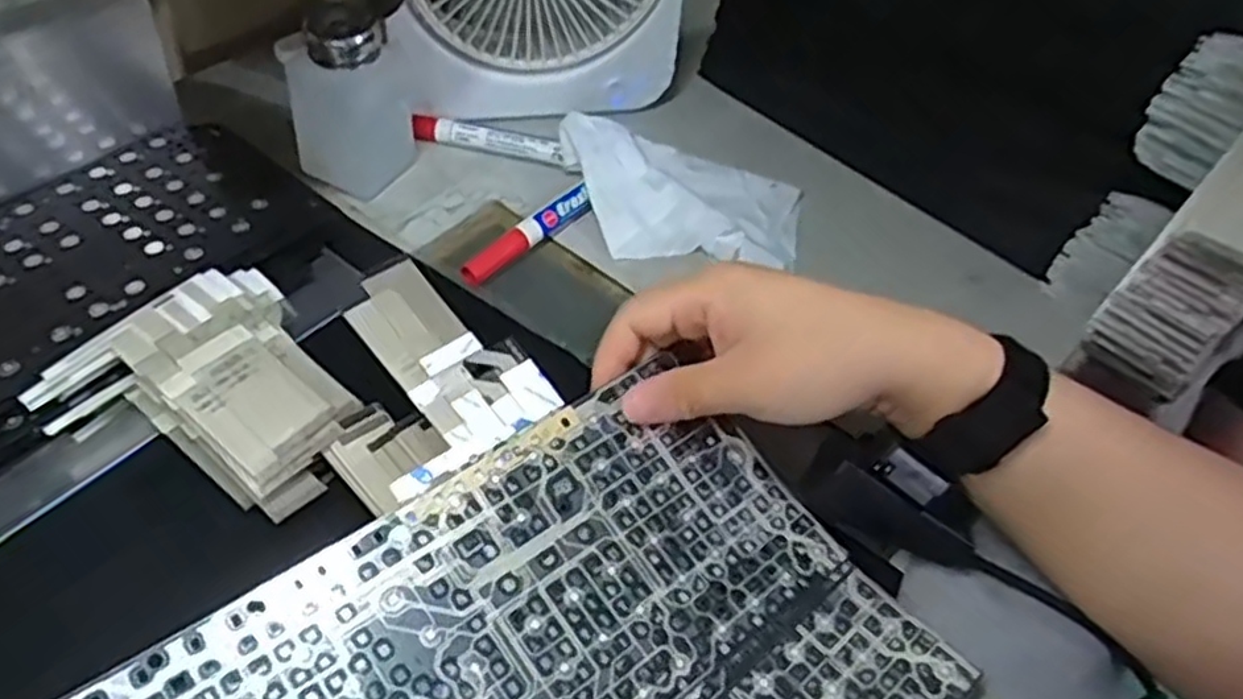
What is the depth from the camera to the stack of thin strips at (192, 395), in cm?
39.8
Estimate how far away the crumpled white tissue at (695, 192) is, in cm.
54.2
